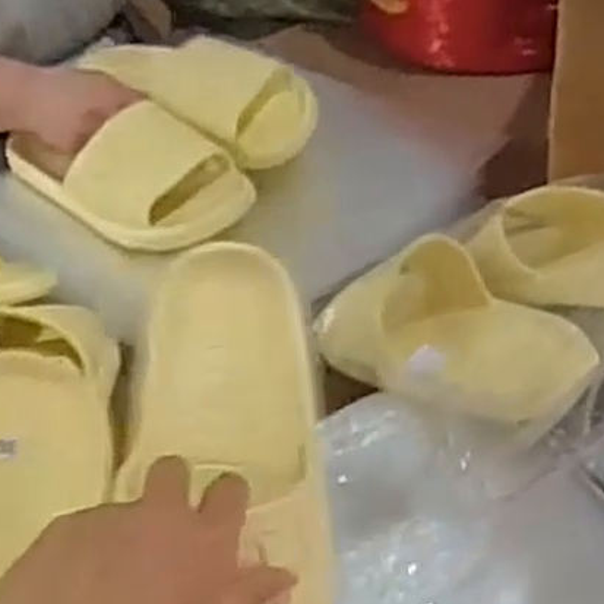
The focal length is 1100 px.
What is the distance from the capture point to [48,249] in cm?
86.3

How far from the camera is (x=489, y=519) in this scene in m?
0.60

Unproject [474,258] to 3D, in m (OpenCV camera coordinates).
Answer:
(0.113, -0.029, 0.711)

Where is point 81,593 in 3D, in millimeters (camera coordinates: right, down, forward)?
(-77, 103, 400)

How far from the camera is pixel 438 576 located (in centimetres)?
58.4

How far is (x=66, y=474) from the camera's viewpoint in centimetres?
49.5

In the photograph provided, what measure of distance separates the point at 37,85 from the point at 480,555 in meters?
0.52

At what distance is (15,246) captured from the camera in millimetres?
883

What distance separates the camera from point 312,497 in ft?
1.72

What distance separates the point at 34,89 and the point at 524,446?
0.51 metres

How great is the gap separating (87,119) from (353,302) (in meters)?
0.30

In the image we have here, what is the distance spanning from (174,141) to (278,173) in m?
0.08

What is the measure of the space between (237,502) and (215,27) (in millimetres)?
798

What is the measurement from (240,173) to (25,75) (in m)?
0.18

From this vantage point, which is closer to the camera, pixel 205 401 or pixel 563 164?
pixel 205 401

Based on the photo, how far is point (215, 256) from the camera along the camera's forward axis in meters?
0.54

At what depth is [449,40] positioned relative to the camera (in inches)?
41.22

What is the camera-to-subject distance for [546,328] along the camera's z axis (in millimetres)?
632

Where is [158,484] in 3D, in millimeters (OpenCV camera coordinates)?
(-57, 74, 452)
